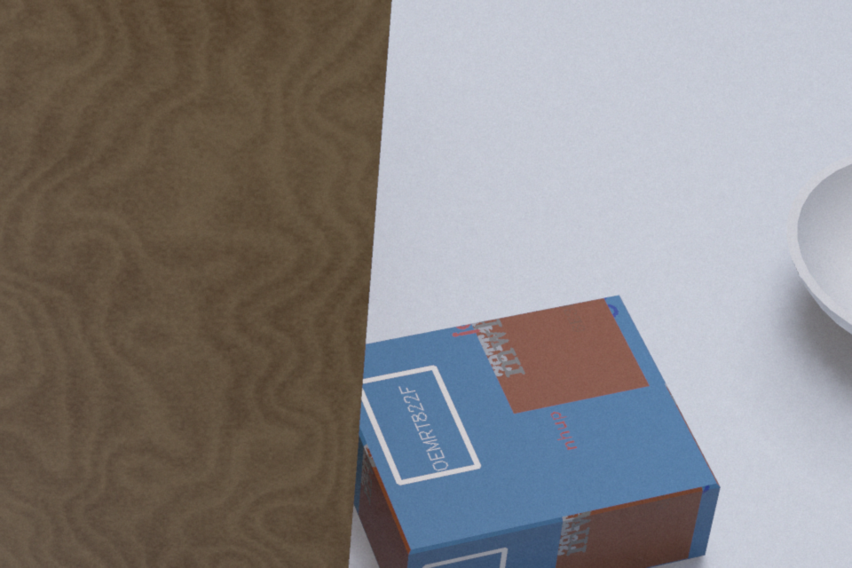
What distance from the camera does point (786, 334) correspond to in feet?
2.463

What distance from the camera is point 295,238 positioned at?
38.4 cm

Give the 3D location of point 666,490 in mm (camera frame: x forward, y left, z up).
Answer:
(668, -61, -52)

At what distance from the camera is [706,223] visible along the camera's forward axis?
0.781 meters

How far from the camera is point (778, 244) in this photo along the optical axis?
777 millimetres

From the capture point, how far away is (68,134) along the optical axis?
368 mm

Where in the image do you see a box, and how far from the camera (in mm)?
(528,447), 675 mm

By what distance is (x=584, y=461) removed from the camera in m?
0.673

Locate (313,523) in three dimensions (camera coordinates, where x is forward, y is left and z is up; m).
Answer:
(0.429, 0.018, -0.039)

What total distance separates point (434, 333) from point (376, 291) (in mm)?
54

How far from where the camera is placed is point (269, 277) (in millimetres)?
389

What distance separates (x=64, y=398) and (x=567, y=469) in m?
0.281

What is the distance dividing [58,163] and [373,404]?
316 millimetres

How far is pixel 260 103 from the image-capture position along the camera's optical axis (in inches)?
14.37

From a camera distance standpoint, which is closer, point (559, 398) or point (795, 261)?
point (559, 398)

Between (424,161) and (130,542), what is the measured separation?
1.218 ft

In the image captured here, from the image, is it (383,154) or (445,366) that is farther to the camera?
(383,154)

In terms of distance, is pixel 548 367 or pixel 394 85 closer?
pixel 548 367
